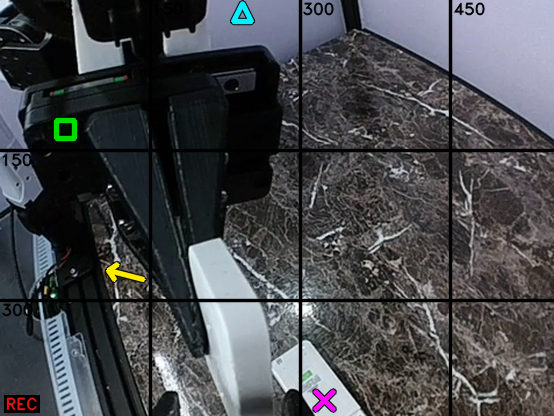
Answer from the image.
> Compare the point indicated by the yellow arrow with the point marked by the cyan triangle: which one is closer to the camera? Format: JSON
{"result": "point indicated by the yellow arrow"}
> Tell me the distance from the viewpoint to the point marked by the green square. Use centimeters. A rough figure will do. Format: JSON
{"result_cm": 12}
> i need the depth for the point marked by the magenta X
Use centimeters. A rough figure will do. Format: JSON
{"result_cm": 38}
